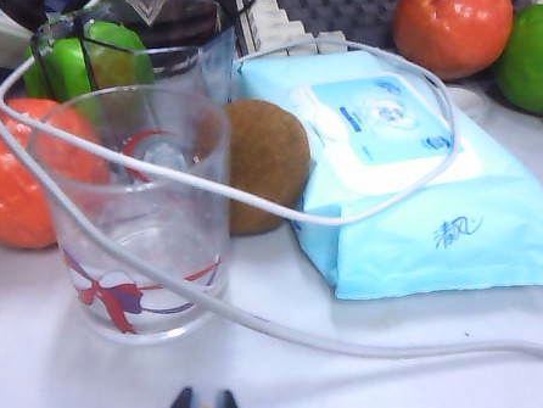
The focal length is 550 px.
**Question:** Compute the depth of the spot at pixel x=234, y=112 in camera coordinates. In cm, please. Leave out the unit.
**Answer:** 27.0

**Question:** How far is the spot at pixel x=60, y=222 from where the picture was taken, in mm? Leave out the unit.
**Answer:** 212

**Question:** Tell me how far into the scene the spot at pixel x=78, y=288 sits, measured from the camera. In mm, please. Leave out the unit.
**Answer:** 239

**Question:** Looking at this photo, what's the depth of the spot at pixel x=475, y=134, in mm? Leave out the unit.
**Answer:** 309

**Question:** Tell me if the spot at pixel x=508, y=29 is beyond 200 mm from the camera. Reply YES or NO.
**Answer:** YES.

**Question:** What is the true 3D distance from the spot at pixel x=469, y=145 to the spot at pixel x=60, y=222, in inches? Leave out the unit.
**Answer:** 8.4

